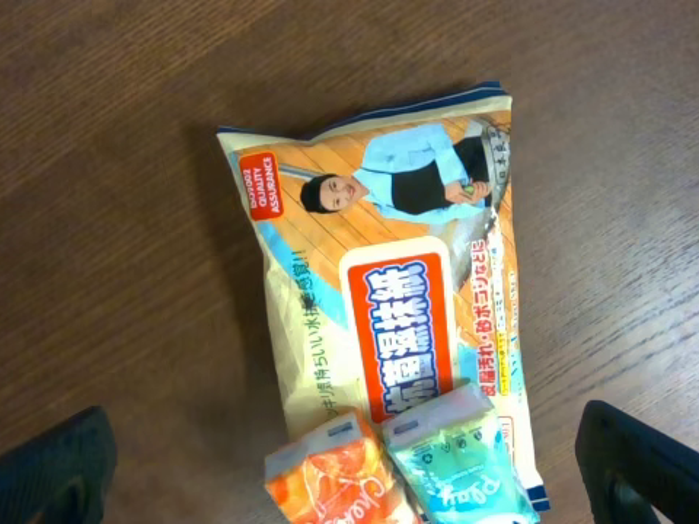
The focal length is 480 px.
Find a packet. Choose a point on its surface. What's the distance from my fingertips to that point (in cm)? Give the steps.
Where the fingertips would meet: at (344, 430), depth ≈ 9.5 cm
Packet: at (379, 198), depth ≈ 20.6 cm
Ahead = object depth - fingertip depth = 20.6 - 9.5 = 11.1 cm
Right of the fingertips ≈ 1.4 cm
Down from the fingertips ≈ -6.2 cm
Straight-line distance = √(ahead² + right² + down²) = √(11.1² + 1.4² + (-6.2)²) = 12.8 cm
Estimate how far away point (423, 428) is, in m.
0.217
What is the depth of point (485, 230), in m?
0.212
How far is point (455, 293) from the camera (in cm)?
21.8
